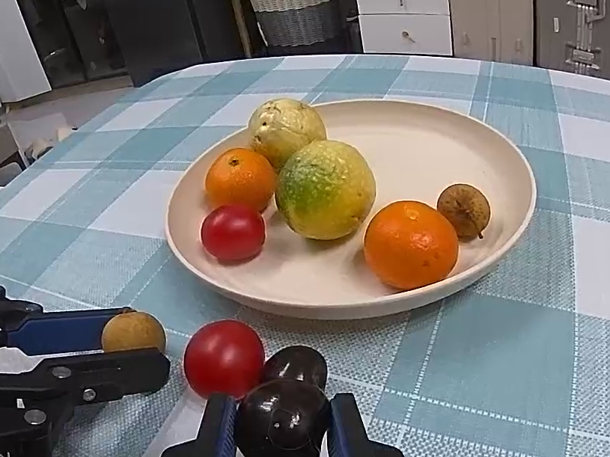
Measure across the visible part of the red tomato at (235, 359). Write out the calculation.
True size ≈ 3.1 cm
Edge pixels: (183, 359), (264, 359)
Apparent size = 264 - 183 = 81 px
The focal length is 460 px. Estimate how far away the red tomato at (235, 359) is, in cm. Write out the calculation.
Distance = focal length · true size / apparent size = 460 · 3.1 / 81 = 17.6 cm
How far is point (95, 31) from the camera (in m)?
2.18
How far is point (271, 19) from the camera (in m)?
1.70
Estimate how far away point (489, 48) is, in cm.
143.1
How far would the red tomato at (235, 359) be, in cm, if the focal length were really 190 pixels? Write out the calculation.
Distance = focal length · true size / apparent size = 190 · 3.1 / 81 = 7.3 cm
